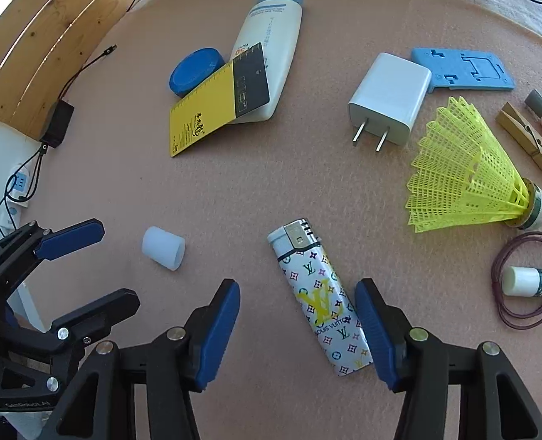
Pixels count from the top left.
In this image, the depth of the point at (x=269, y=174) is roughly 5.9 in.
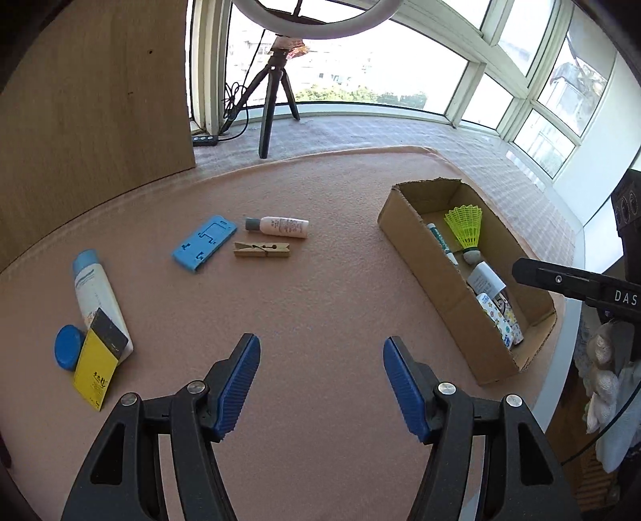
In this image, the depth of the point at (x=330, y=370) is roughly 8.3 in.
